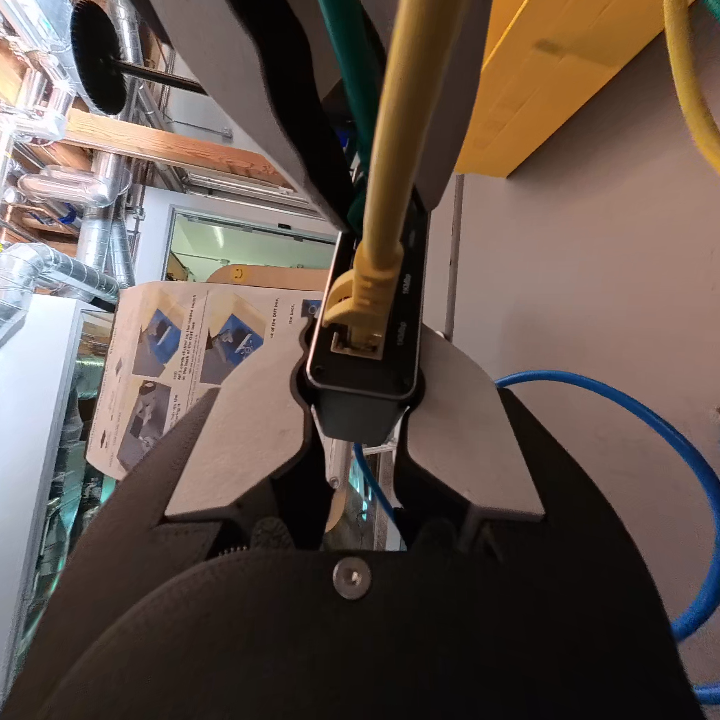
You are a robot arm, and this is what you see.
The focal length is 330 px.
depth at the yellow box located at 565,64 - 9.0in
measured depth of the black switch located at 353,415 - 3.7in
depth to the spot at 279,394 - 3.6in
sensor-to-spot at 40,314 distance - 90.4in
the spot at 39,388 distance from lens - 89.7in
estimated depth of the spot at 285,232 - 160.7in
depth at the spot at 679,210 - 7.6in
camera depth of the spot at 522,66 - 9.1in
